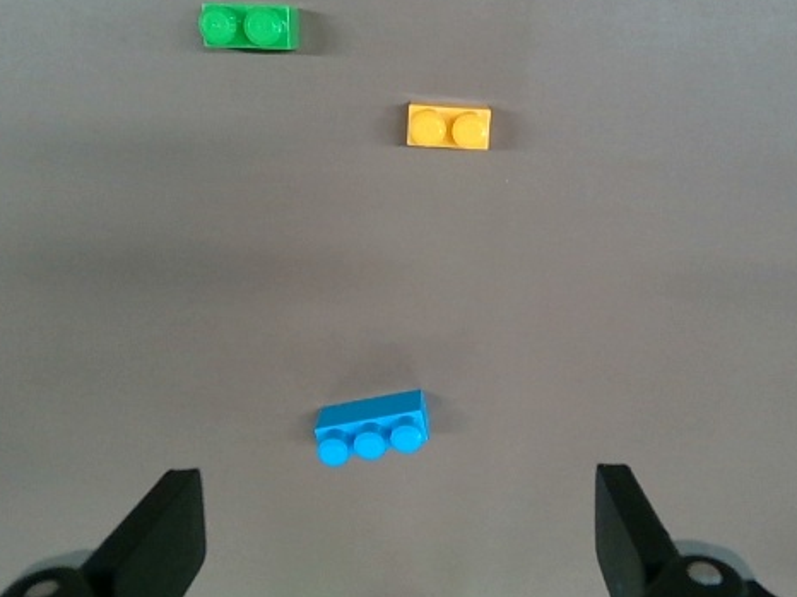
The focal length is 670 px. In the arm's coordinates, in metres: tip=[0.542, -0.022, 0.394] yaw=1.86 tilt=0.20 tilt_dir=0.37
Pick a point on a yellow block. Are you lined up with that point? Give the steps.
Yellow block: at (448, 127)
Spot straight below the gripper: (424, 168)
Error right in the image ≈ 0.020 m
Error up in the image ≈ 0.037 m
Image right, in the arm's axes = (cos(yaw), sin(yaw)) = (cos(1.86), sin(1.86)) = (-0.285, 0.958)
Image up, in the arm's axes = (-sin(yaw), cos(yaw)) = (-0.958, -0.285)
Move = error right × image right + error up × image up = 0.020 × (-0.285, 0.958) + 0.037 × (-0.958, -0.285) = (-0.041, 0.009) m
New position = tip + move = (0.542, -0.022) + (-0.041, 0.009) = (0.501, -0.013) m
Length of the move = √((-0.041)² + 0.009²) = 0.042 m
Lined up (within 0.02 m)? 0.042 ≥ 0.02, so no
